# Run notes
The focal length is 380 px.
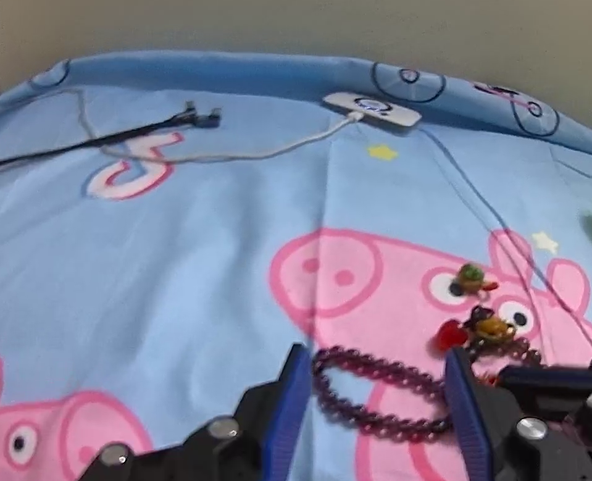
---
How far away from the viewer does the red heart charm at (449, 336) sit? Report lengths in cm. 17.0 centimeters
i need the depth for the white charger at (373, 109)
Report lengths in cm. 35.6 centimeters
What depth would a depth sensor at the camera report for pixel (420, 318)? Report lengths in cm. 18.7 centimeters
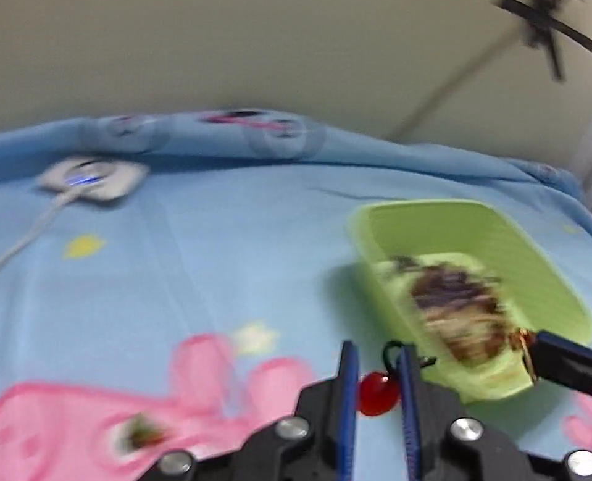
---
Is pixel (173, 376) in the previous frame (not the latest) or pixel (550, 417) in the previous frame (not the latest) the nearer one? pixel (550, 417) in the previous frame (not the latest)
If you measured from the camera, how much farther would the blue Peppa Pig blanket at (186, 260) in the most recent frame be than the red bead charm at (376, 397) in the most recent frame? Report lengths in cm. 15.5 centimeters
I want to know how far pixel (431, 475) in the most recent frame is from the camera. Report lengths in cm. 6.1 centimeters
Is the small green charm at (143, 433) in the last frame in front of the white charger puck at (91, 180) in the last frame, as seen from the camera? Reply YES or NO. YES
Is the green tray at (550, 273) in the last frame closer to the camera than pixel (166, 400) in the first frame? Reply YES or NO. NO
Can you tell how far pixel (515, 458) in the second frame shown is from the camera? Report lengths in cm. 5.6 centimeters
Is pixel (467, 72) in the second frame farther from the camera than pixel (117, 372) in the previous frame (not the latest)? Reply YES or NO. YES
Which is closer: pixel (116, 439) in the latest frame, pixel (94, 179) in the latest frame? pixel (116, 439) in the latest frame
